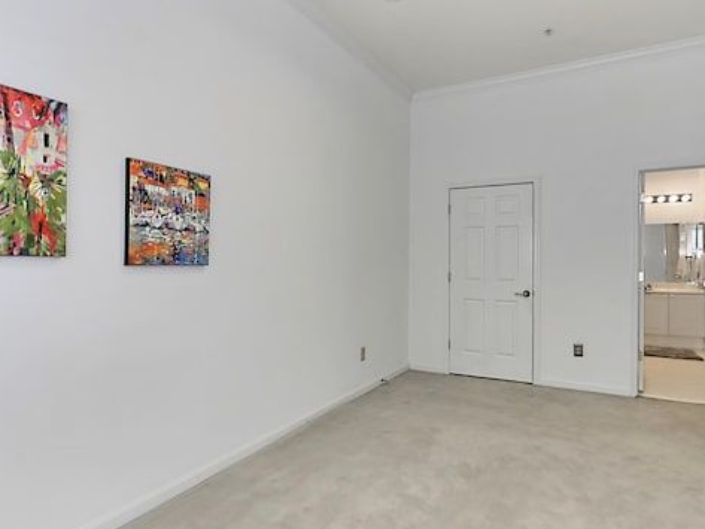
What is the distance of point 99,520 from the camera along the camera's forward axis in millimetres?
2101

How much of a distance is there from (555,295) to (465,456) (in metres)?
2.30

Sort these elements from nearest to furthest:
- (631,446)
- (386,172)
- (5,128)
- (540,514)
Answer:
(5,128), (540,514), (631,446), (386,172)

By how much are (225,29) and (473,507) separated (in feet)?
9.50

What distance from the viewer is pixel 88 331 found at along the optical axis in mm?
2079

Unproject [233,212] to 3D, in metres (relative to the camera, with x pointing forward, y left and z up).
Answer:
(2.93, 0.71, 0.31)

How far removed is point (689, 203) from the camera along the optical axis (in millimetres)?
7360

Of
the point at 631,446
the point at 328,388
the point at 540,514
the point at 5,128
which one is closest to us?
the point at 5,128

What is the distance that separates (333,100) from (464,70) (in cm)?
155

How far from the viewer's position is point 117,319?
2210 mm

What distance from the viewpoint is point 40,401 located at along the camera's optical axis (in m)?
1.88

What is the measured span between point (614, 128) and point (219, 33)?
354cm

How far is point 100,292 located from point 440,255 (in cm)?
373

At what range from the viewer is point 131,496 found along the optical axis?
89.0 inches

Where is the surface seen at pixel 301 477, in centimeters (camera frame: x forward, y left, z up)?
(267, 28, -119)

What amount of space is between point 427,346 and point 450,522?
10.3ft

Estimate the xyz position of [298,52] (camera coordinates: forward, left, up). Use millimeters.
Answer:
(3524, 382, 1497)

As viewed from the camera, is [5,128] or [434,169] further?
[434,169]

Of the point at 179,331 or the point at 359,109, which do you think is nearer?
the point at 179,331

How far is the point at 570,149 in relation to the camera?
465cm

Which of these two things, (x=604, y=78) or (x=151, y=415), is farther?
(x=604, y=78)

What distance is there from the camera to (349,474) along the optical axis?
2719 millimetres

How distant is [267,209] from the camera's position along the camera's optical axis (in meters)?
3.21
